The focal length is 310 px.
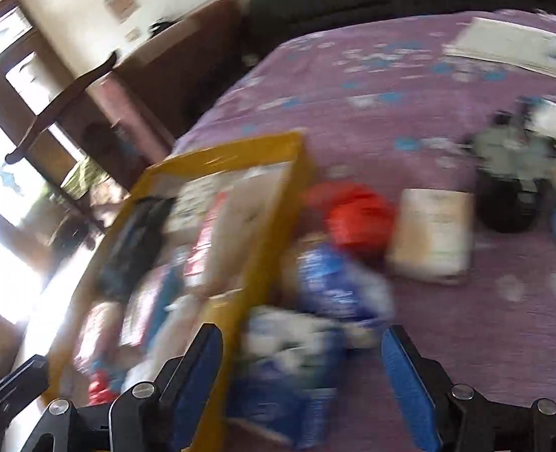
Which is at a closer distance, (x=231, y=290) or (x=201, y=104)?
(x=231, y=290)

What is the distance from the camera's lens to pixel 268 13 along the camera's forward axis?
1.36m

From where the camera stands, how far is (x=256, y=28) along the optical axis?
1.44 metres

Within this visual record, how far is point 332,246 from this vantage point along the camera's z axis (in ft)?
0.61

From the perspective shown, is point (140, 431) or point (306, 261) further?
point (306, 261)

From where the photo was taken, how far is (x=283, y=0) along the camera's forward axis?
129.3cm

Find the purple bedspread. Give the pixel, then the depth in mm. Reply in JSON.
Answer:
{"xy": [533, 354], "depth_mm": 116}

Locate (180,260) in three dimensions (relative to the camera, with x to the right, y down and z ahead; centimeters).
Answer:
(-8.9, 3.0, 26.9)

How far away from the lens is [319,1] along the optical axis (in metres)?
1.22

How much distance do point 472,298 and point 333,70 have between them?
0.41m

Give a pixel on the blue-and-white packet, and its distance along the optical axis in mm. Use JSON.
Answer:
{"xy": [291, 374], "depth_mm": 145}

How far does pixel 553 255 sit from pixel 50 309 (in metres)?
2.98

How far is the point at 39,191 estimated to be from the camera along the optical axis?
2363 millimetres

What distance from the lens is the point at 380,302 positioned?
0.15 metres

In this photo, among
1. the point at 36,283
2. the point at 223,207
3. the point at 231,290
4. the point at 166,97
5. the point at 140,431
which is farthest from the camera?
the point at 36,283

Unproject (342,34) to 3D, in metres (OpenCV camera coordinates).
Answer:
(0.126, -0.405, 0.552)

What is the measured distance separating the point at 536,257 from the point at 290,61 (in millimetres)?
549

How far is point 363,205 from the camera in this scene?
7.90 inches

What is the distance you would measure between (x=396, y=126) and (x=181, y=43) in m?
1.43
